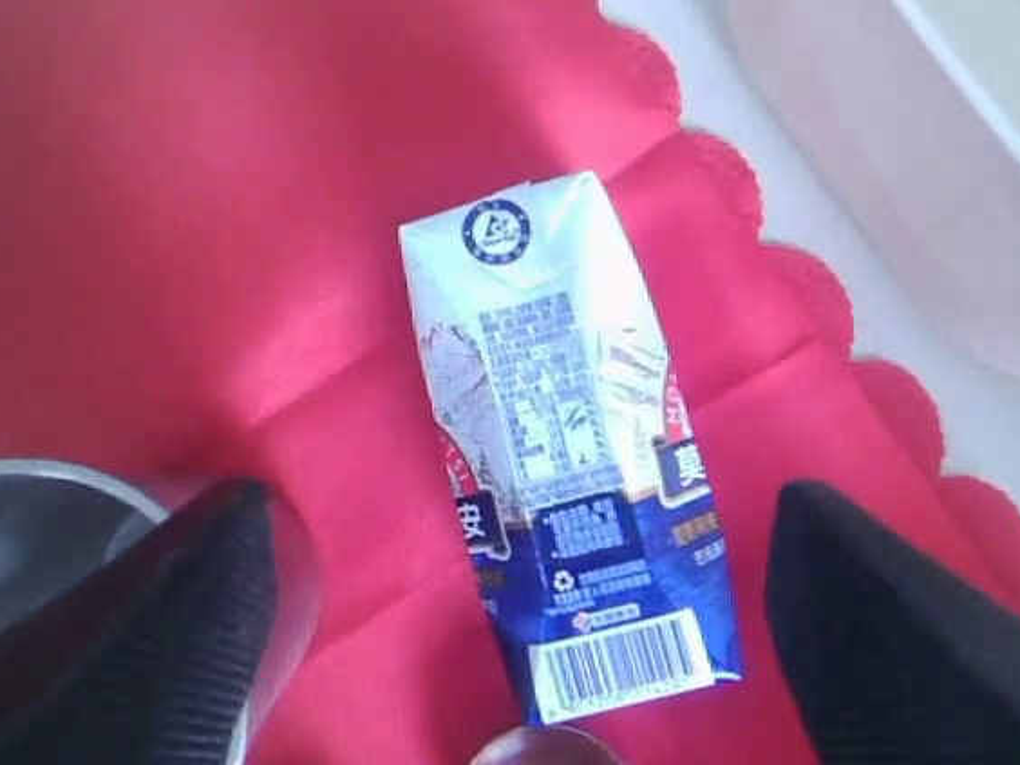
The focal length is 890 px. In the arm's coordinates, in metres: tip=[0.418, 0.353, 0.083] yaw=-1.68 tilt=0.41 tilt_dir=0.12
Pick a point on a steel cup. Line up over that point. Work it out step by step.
Steel cup: at (24, 521)
Going straight down, the gripper lands at: (546, 485)
Offset right in the picture: about -0.114 m
Offset up in the picture: about -0.015 m
Picture right, in the arm's axes = (cos(yaw), sin(yaw)) = (cos(-1.68), sin(-1.68)) = (-0.109, -0.994)
Picture up, in the arm's axes = (-sin(yaw), cos(yaw)) = (0.994, -0.109)
Move = offset right * picture right + offset up * picture up = -0.114 * (-0.109, -0.994) + (-0.015) * (0.994, -0.109) = (-0.002, 0.115) m
Goal = tip + move = (0.418, 0.353) + (-0.002, 0.115) = (0.416, 0.468) m
Distance to move = sqrt((-0.002)^2 + 0.115^2) = 0.115 m
Lined up to begin with (within 0.02 m)? 0.115 >= 0.02, so no
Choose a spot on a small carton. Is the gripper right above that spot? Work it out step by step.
Small carton: at (565, 541)
Going straight down, the gripper lands at: (546, 485)
Offset right in the picture: about 0.004 m
Offset up in the picture: about -0.011 m
Picture right, in the arm's axes = (cos(yaw), sin(yaw)) = (cos(-1.68), sin(-1.68)) = (-0.109, -0.994)
Picture up, in the arm's axes = (-sin(yaw), cos(yaw)) = (0.994, -0.109)
Move = offset right * picture right + offset up * picture up = 0.004 * (-0.109, -0.994) + (-0.011) * (0.994, -0.109) = (-0.011, -0.003) m
Goal = tip + move = (0.418, 0.353) + (-0.011, -0.003) = (0.407, 0.350) m
Distance to move = sqrt((-0.011)^2 + (-0.003)^2) = 0.011 m
Lined up (within 0.02 m)? 0.011 < 0.02, so yes
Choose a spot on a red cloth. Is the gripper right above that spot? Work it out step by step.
Red cloth: at (160, 188)
Going straight down, the gripper lands at: (546, 485)
Offset right in the picture: about -0.101 m
Offset up in the picture: about 0.063 m
Picture right, in the arm's axes = (cos(yaw), sin(yaw)) = (cos(-1.68), sin(-1.68)) = (-0.109, -0.994)
Picture up, in the arm's axes = (-sin(yaw), cos(yaw)) = (0.994, -0.109)
Move = offset right * picture right + offset up * picture up = -0.101 * (-0.109, -0.994) + 0.063 * (0.994, -0.109) = (0.074, 0.094) m
Goal = tip + move = (0.418, 0.353) + (0.074, 0.094) = (0.492, 0.447) m
Distance to move = sqrt(0.074^2 + 0.094^2) = 0.120 m
Lined up (within 0.02 m)? 0.120 >= 0.02, so no
